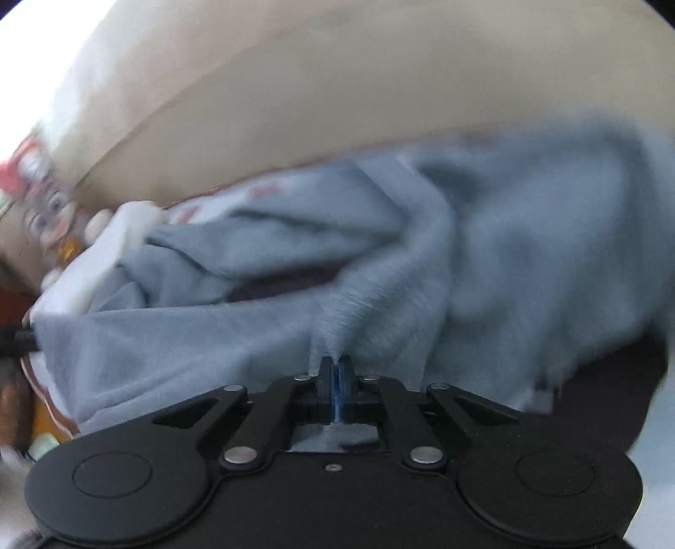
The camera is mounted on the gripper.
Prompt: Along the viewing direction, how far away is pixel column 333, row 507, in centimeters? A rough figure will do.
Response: Depth: 4 cm.

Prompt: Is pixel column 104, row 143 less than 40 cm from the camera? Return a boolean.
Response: False

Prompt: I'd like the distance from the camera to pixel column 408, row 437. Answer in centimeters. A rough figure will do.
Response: Depth: 6 cm.

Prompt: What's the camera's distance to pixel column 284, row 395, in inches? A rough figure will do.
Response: Pixel column 284, row 395 sits about 3 in away.

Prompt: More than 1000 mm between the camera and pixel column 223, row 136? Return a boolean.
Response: False

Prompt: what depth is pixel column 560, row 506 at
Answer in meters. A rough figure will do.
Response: Around 0.04 m.

